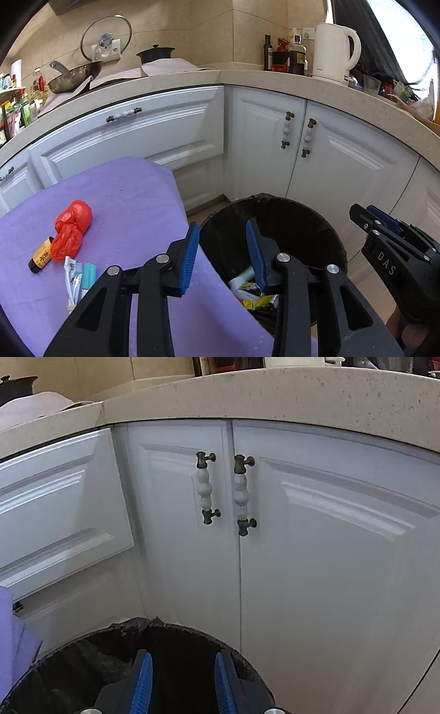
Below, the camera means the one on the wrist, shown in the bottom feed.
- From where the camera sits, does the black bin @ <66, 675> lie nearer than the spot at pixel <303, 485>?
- yes
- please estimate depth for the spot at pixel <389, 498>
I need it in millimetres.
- 268 mm
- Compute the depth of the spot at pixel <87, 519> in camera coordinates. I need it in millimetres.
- 646 mm
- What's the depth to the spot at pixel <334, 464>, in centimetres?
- 30.4 cm
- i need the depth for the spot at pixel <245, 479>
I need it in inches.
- 15.6 in
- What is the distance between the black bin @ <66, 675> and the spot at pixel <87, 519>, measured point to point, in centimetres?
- 43.9 cm
